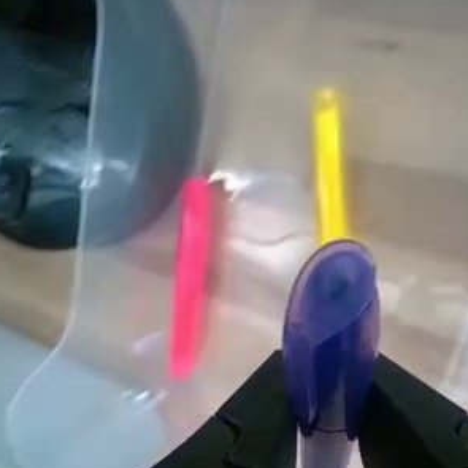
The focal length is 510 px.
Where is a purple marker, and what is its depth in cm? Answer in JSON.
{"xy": [332, 314], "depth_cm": 7.8}
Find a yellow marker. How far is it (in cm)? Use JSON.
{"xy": [329, 151], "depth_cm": 18.2}
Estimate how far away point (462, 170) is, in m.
0.171
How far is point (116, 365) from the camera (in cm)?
25.4
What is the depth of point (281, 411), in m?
0.076
